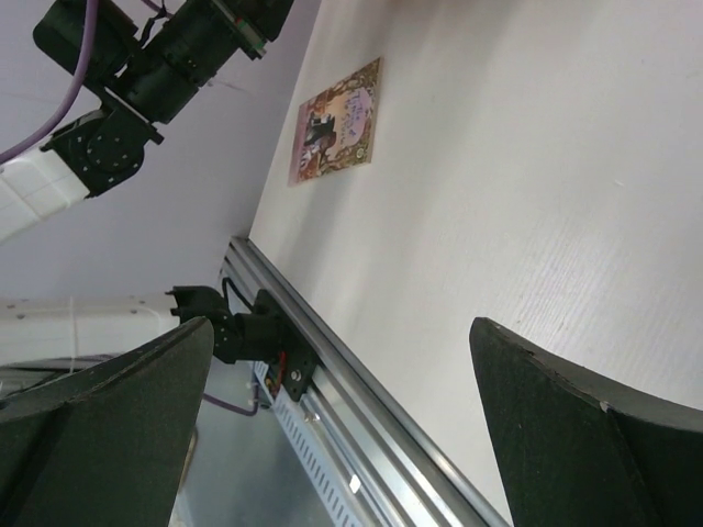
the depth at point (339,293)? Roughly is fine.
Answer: approximately 50 cm
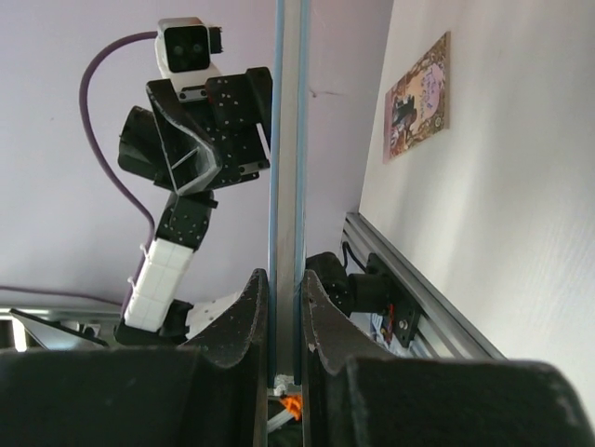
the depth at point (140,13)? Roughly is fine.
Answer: approximately 68 cm
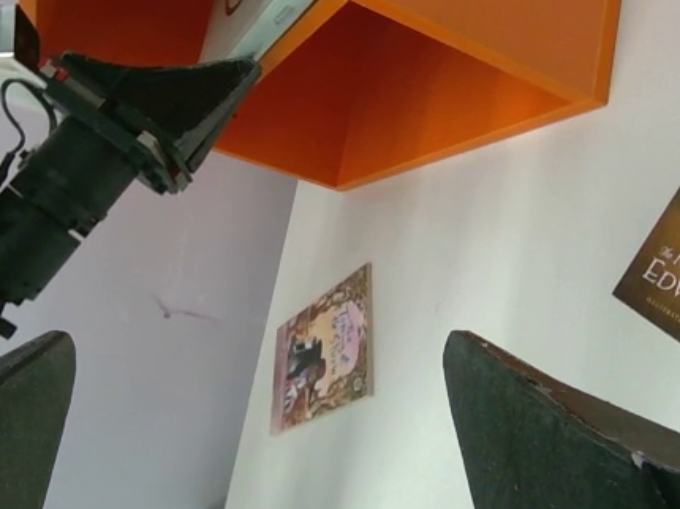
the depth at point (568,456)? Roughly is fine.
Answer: approximately 9 cm
